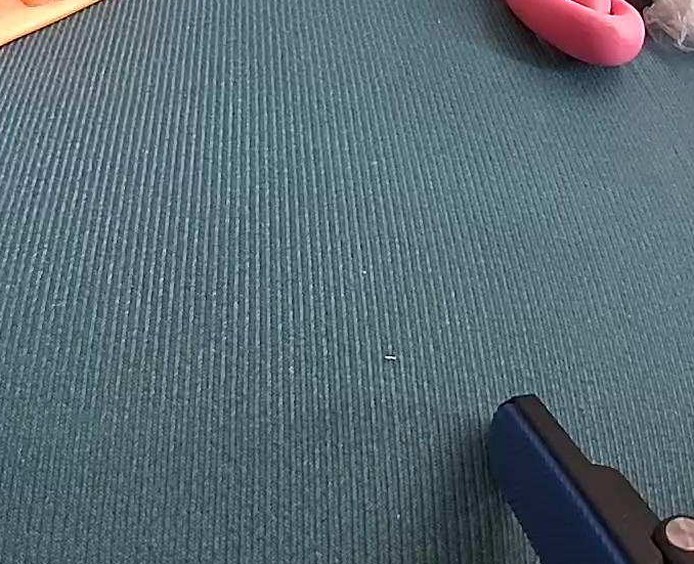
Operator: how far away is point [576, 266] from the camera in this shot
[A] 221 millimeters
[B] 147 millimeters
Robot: [B]
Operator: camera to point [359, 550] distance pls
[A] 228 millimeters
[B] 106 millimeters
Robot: [B]
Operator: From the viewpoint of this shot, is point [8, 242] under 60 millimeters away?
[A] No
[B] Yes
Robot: [A]
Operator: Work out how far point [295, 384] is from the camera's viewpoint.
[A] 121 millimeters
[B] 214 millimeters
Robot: [A]
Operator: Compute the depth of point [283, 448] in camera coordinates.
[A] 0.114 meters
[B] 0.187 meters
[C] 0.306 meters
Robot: [A]
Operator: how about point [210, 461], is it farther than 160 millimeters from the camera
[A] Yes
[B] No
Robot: [B]
